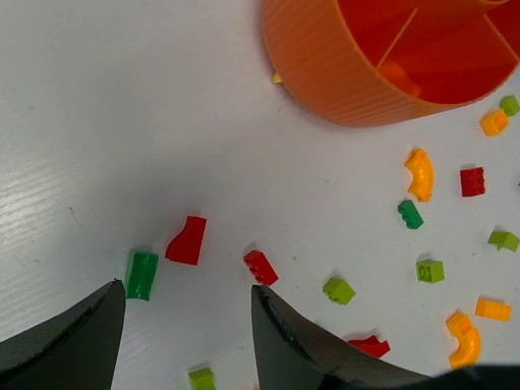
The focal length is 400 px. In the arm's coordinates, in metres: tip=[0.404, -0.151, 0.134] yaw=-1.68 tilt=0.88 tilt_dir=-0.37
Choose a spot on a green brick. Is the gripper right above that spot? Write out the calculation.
Green brick: at (501, 239)
Spot straight below the gripper: (143, 262)
Offset right in the picture ≈ 0.321 m
Offset up in the picture ≈ 0.015 m
Picture right, in the arm's axes = (cos(yaw), sin(yaw)) = (cos(-1.68), sin(-1.68)) = (-0.109, -0.994)
Picture up, in the arm's axes = (-sin(yaw), cos(yaw)) = (0.994, -0.109)
Move = offset right × picture right + offset up × picture up = 0.321 × (-0.109, -0.994) + 0.015 × (0.994, -0.109) = (-0.020, -0.321) m
Target = tip + move = (0.404, -0.151) + (-0.020, -0.321) = (0.384, -0.472) m
Length of the move = √((-0.020)² + (-0.321)²) = 0.322 m
Lined up (within 0.02 m)? 0.322 ≥ 0.02, so no
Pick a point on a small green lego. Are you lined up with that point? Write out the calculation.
Small green lego: at (338, 290)
Spot straight below the gripper: (143, 262)
Offset right in the picture ≈ 0.148 m
Offset up in the picture ≈ -0.024 m
Picture right, in the arm's axes = (cos(yaw), sin(yaw)) = (cos(-1.68), sin(-1.68)) = (-0.109, -0.994)
Picture up, in the arm's axes = (-sin(yaw), cos(yaw)) = (0.994, -0.109)
Move = offset right × picture right + offset up × picture up = 0.148 × (-0.109, -0.994) + (-0.024) × (0.994, -0.109) = (-0.040, -0.144) m
Target = tip + move = (0.404, -0.151) + (-0.040, -0.144) = (0.364, -0.295) m
Length of the move = √((-0.040)² + (-0.144)²) = 0.149 m
Lined up (within 0.02 m)? 0.149 ≥ 0.02, so no
